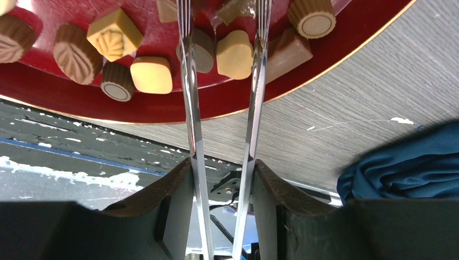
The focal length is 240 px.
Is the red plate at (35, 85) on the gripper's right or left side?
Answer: Left, I think.
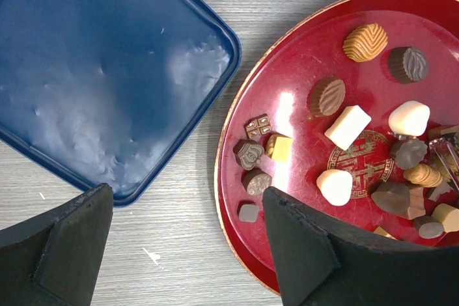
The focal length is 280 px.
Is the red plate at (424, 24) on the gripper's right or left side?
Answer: Right, I think.
